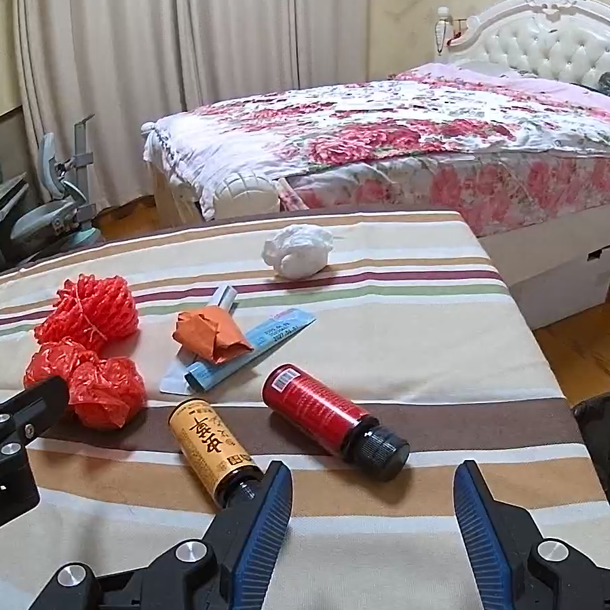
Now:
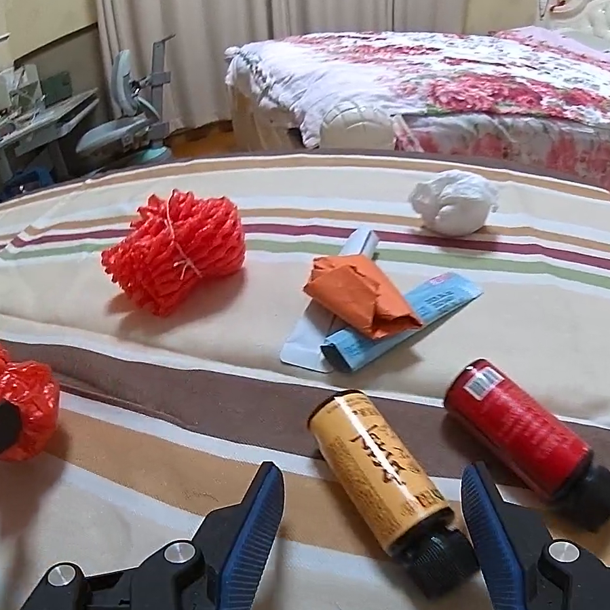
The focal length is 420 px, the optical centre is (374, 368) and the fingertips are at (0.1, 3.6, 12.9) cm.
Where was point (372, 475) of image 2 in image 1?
[201, 449]
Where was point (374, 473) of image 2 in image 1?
[202, 448]
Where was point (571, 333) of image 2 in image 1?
[385, 336]
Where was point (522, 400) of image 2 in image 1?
[315, 388]
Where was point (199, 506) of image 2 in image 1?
[109, 496]
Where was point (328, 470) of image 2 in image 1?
[184, 457]
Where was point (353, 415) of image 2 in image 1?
[192, 413]
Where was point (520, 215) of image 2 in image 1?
[362, 250]
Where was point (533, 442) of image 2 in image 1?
[318, 416]
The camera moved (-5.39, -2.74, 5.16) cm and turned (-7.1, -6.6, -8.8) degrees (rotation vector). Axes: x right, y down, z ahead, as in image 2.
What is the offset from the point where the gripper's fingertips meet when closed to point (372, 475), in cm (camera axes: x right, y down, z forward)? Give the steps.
Same point in image 1: (201, 449)
Lens distortion: too large to triangulate
Depth ≈ 11.6 cm
Right of the camera = (x - centre x) × depth / focal length = (372 - 374) × 11.6 / 420 = -0.1 cm
Down from the camera = (y - centre y) × depth / focal length = (475 - 368) × 11.6 / 420 = 3.0 cm
From the fingertips = (right, down, depth) - fingertips = (-0.1, 3.0, 11.6) - (0.1, 3.6, 12.9) = (-0.2, -0.6, -1.3) cm
Between the fingers? yes
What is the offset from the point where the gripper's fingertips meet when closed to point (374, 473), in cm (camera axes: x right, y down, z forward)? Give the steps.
Same point in image 1: (202, 448)
Lens distortion: too large to triangulate
Depth ≈ 11.6 cm
Right of the camera = (x - centre x) × depth / focal length = (374 - 374) × 11.6 / 420 = 0.0 cm
Down from the camera = (y - centre y) × depth / focal length = (473 - 368) × 11.6 / 420 = 2.9 cm
From the fingertips = (right, down, depth) - fingertips = (0.0, 2.9, 11.6) - (0.1, 3.6, 12.9) = (-0.1, -0.7, -1.3) cm
Between the fingers? yes
